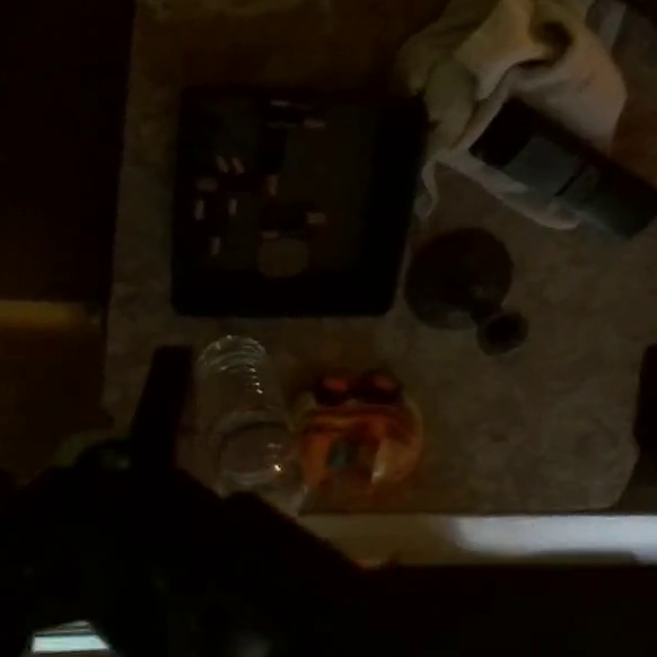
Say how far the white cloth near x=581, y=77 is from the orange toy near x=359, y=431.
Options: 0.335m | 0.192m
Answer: 0.335m
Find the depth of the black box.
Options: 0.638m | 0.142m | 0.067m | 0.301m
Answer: 0.638m
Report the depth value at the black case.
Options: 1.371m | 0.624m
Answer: 0.624m
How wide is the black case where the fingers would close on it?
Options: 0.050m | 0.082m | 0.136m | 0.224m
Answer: 0.050m
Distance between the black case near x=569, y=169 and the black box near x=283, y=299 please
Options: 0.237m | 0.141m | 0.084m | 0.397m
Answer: 0.237m
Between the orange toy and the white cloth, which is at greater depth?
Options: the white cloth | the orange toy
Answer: the orange toy
